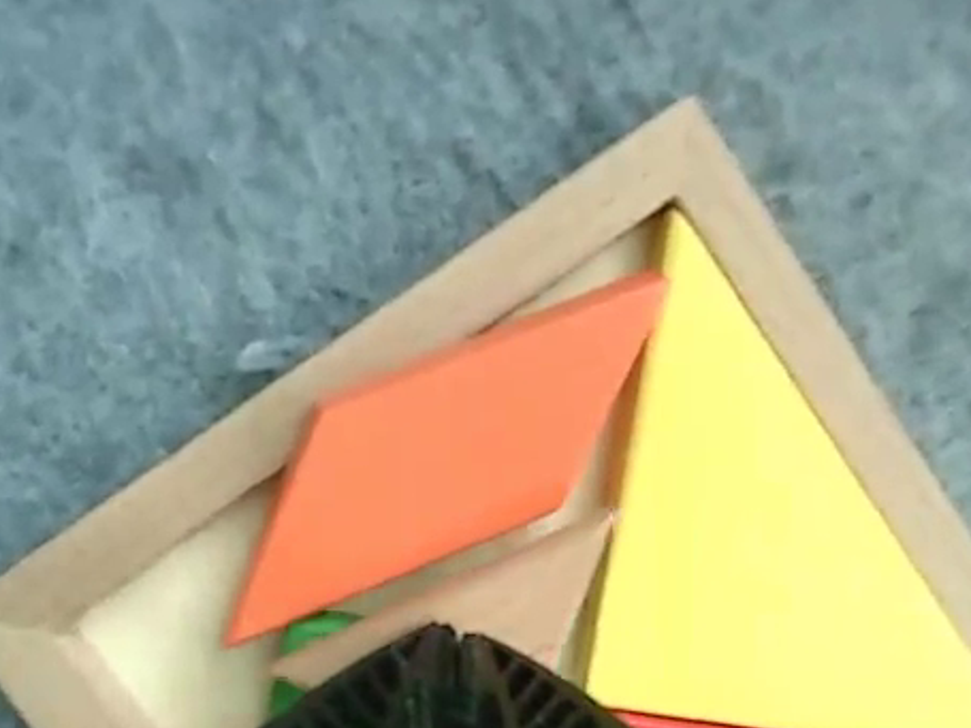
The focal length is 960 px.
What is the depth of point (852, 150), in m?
0.137
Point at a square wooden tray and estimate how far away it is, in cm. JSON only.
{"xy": [97, 635], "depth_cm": 13.5}
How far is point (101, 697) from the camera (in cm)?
13.1
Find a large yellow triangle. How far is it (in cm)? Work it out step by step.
Pixel: (765, 603)
Opposite edges: (591, 659), (859, 484)
Apparent span = √((859 − 591)² + (659 − 484)²) = 320 px
Physical span ≈ 4.5 cm
Distance from the camera = focal length × physical span / apparent span = 960 × 4.5 / 320 = 13.5 cm
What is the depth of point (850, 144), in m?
0.137
